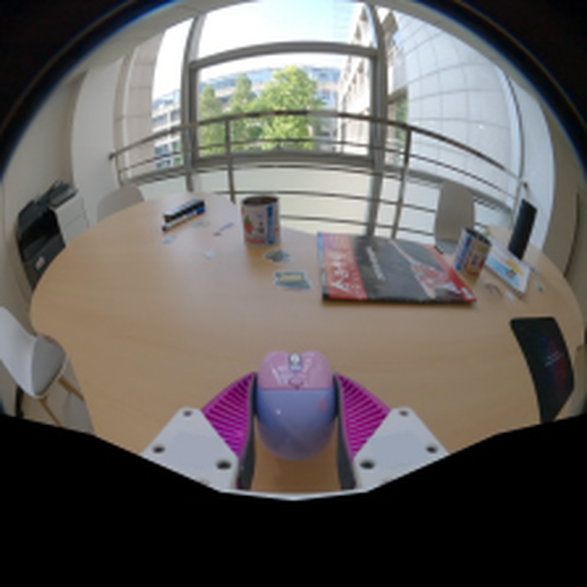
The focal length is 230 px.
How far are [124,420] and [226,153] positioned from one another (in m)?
1.76

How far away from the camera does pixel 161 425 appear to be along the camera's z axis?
0.553 feet

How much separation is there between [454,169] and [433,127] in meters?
0.38

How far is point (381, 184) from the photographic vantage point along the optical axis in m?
1.50

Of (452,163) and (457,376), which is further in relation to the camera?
(452,163)

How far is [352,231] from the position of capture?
5.922ft

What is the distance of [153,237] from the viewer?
1.628ft

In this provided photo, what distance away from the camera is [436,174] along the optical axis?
1.37 m

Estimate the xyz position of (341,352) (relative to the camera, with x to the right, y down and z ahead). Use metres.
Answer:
(0.054, 0.067, 0.249)

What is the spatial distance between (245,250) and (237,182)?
4.884ft

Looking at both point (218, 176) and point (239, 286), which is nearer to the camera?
point (239, 286)

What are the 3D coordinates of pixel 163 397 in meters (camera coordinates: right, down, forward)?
(-0.138, 0.110, 0.195)

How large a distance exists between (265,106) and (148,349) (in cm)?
175.8

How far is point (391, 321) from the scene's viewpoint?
11.26 inches

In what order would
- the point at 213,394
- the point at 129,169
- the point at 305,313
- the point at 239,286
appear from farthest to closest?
the point at 129,169
the point at 239,286
the point at 305,313
the point at 213,394

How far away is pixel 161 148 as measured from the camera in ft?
4.91

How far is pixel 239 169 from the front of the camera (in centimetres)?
155.1

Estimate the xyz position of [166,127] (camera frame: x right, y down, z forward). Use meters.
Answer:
(-1.145, -1.486, 1.378)

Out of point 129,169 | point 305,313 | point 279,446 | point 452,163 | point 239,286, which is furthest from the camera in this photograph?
point 129,169

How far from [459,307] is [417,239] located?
1.66 metres

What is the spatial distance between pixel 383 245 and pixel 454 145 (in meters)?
1.58

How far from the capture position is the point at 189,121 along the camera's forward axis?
1342 millimetres

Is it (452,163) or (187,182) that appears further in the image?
(187,182)
